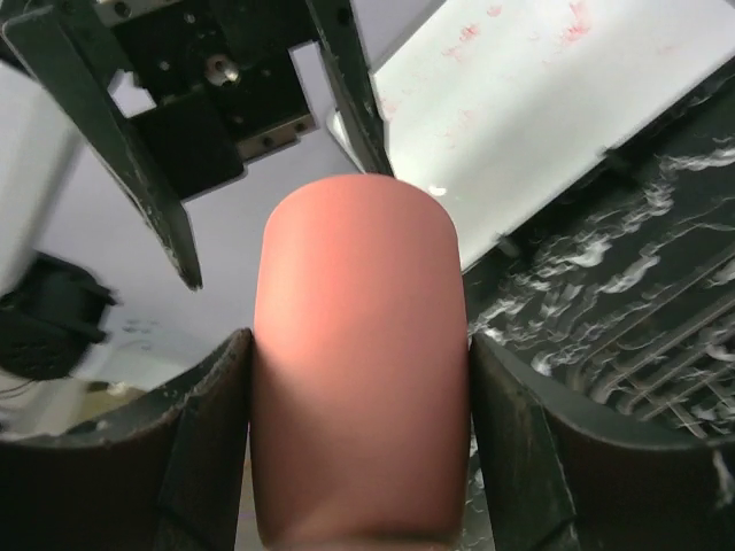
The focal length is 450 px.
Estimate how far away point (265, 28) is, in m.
0.211
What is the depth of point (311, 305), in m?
0.120
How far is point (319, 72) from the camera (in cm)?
60.7
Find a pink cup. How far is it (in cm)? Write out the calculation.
Pixel: (356, 253)
Opposite edges: (253, 362), (467, 362)
Size in the image = 467 - 253 = 214 px
Physical size: about 6.0 cm
Distance = focal length * physical size / size in the image = 450 * 6.0 / 214 = 12.6 cm
